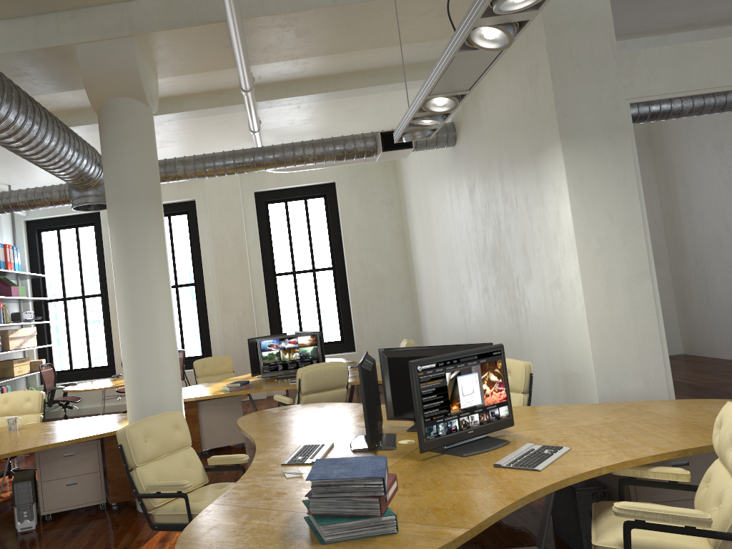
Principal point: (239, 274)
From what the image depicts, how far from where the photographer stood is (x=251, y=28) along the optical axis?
5.61m

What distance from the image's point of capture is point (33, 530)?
5.43m

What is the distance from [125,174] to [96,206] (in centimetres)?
244

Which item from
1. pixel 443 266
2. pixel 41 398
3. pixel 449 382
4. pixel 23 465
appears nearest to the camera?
pixel 449 382

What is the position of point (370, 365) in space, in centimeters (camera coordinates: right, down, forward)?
(82, 57, 394)

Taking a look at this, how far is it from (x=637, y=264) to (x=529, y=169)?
1292 millimetres

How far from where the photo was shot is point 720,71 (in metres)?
5.08

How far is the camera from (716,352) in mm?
10634

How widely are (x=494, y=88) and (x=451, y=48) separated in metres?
3.56

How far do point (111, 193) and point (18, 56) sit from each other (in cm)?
145

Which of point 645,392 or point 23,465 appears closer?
point 645,392

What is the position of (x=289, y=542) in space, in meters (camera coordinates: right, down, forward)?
(0.20, 1.06, 2.51)

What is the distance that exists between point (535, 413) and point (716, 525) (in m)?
1.84

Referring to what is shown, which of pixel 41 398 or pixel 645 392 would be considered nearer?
pixel 645 392

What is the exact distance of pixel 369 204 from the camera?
39.8 feet

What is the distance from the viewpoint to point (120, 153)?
225 inches

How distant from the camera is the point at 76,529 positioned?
5335mm

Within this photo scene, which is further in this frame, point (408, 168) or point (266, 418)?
point (408, 168)

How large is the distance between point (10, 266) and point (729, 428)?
10256mm

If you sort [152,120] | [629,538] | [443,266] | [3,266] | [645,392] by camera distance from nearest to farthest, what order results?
[629,538] < [645,392] < [152,120] < [443,266] < [3,266]

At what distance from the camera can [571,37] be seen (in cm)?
518

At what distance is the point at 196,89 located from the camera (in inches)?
308

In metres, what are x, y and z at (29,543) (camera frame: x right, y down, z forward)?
(-1.69, 2.17, 5.10)
